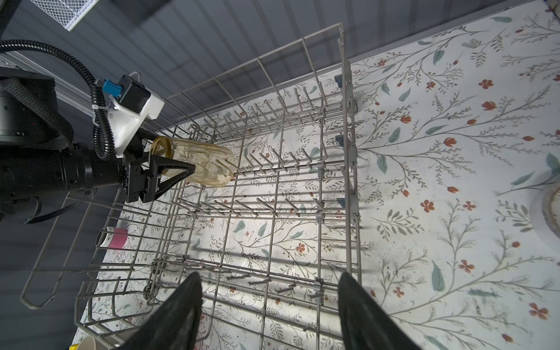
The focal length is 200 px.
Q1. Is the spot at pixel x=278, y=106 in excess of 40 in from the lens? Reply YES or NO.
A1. NO

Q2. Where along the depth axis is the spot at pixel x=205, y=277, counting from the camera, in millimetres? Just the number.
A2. 420

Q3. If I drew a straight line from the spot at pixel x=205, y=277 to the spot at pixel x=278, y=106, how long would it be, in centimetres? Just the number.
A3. 42.6

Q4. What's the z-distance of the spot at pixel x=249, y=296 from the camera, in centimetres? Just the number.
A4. 37.3

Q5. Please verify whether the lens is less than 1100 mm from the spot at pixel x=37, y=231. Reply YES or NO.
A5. YES

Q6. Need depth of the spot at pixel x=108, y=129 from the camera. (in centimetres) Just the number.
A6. 23.5

